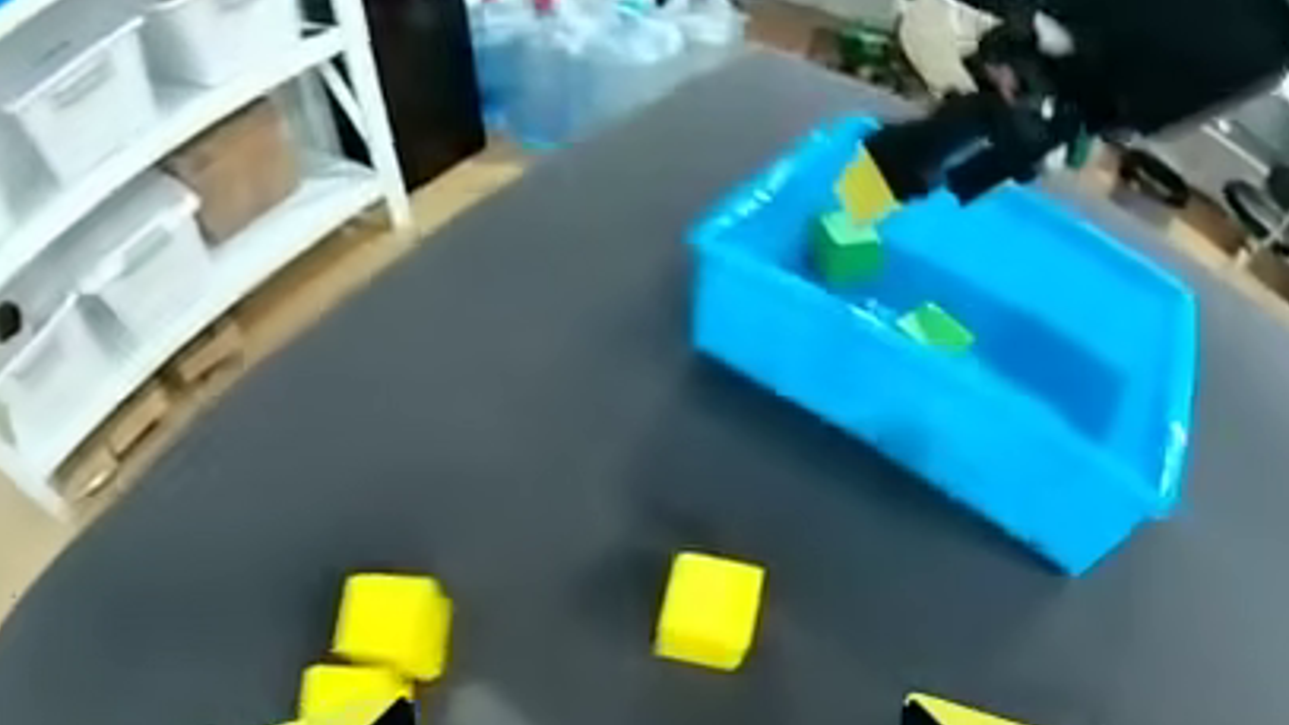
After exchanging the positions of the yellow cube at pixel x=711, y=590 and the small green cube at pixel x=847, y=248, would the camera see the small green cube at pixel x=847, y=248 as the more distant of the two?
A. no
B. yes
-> A
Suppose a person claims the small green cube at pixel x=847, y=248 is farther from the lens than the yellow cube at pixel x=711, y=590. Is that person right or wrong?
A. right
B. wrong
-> A
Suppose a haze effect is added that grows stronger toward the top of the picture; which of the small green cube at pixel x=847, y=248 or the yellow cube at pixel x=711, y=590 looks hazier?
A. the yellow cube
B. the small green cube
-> B
